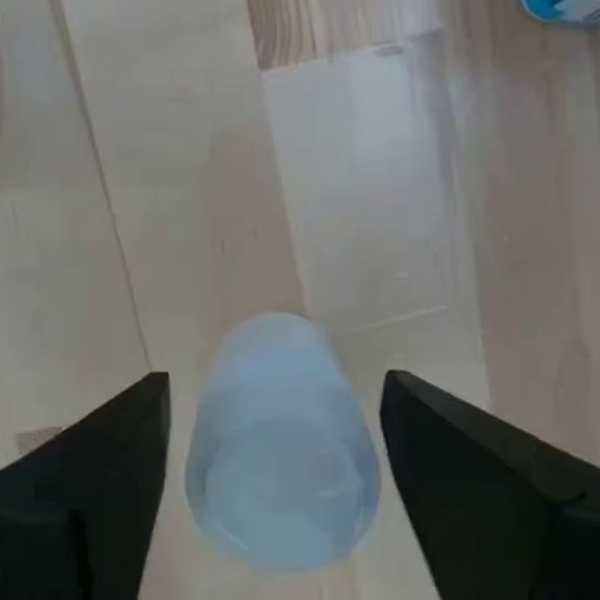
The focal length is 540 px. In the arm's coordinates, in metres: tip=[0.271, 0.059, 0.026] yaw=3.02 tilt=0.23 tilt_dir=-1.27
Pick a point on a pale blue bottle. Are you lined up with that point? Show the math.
Pale blue bottle: at (282, 437)
Where the gripper would land: (280, 395)
Offset right in the picture ≈ 0.001 m
Offset up in the picture ≈ 0.001 m
Picture right, in the arm's axes = (cos(yaw), sin(yaw)) = (cos(3.02), sin(3.02)) = (-0.993, 0.121)
Picture up, in the arm's axes = (-sin(yaw), cos(yaw)) = (-0.121, -0.993)
Move = offset right × picture right + offset up × picture up = 0.001 × (-0.993, 0.121) + 0.001 × (-0.121, -0.993) = (-0.001, -0.001) m
Goal = tip + move = (0.271, 0.059) + (-0.001, -0.001) = (0.270, 0.058) m
Length of the move = √((-0.001)² + (-0.001)²) = 0.001 m
Lined up (within 0.02 m)? 0.001 < 0.02, so yes
